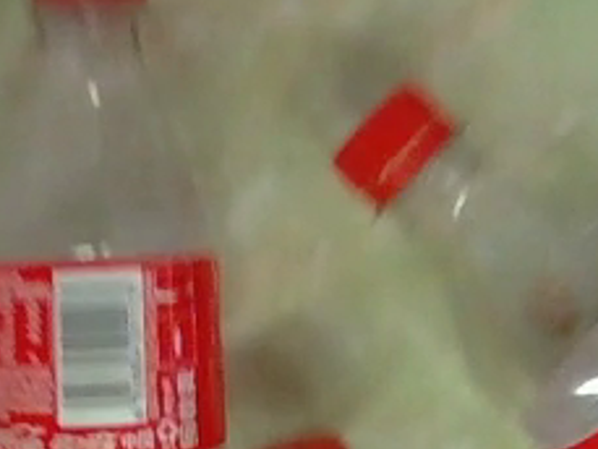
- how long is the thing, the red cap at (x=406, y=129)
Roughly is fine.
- 3 cm
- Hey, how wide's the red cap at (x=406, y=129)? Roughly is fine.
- 2 cm
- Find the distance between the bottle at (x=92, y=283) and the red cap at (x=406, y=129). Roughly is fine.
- 8 cm
